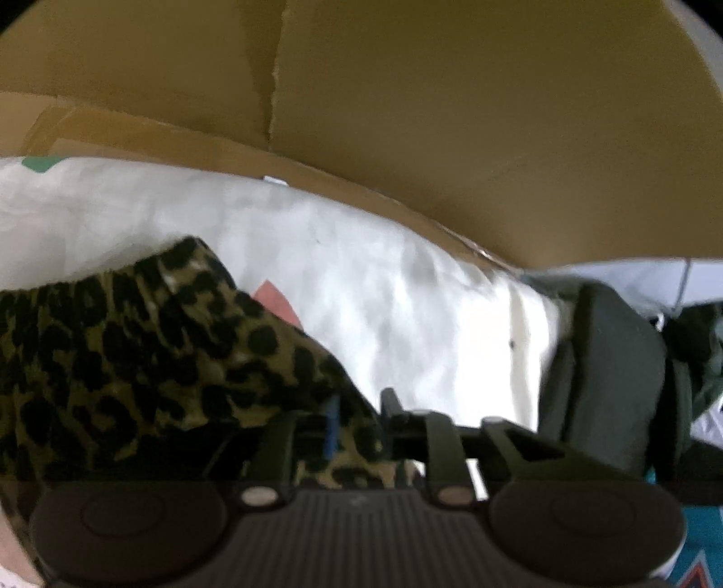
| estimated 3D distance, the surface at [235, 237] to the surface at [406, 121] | 10.7 cm |
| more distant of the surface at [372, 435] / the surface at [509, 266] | the surface at [509, 266] |
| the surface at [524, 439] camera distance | 7.9 cm |
